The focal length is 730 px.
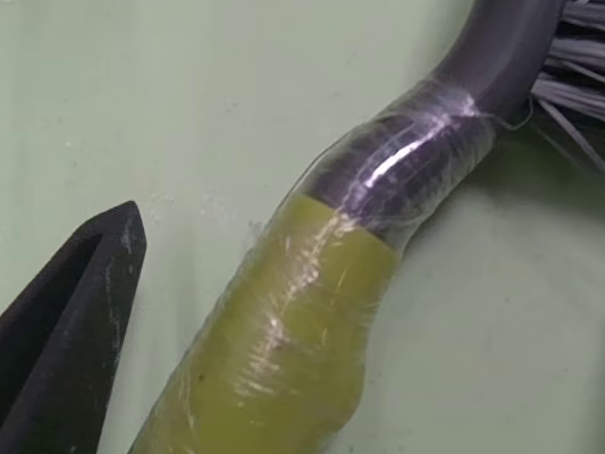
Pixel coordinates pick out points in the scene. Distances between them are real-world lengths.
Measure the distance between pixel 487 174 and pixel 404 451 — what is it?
0.186 ft

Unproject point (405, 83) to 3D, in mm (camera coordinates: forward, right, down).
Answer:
(151, 22, -30)

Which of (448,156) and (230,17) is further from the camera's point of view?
(230,17)

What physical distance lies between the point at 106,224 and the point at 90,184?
4.4 centimetres

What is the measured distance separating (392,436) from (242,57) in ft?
0.27

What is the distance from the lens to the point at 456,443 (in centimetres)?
13.5

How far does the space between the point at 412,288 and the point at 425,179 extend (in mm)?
31

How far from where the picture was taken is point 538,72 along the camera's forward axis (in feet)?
0.39

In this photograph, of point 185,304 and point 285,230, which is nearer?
point 285,230

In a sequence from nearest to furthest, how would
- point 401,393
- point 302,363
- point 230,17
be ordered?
point 302,363
point 401,393
point 230,17

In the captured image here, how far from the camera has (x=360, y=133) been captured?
12.3 centimetres

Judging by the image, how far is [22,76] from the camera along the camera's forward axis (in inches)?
6.43

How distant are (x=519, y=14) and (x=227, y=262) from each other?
7.2 cm

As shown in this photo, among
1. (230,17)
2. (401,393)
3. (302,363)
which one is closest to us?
(302,363)

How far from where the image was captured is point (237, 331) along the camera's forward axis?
0.12 m

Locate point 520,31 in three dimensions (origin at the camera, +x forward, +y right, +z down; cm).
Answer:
(11.5, 3.5, -3.1)

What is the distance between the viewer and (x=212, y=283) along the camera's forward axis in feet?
0.48

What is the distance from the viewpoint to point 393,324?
0.14m

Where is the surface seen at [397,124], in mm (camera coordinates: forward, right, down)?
(120, 16, -17)

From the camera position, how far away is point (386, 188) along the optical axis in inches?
4.62

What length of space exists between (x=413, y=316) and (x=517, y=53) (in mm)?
53

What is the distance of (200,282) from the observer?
5.83 inches

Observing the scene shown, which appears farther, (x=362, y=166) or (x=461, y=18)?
(x=461, y=18)
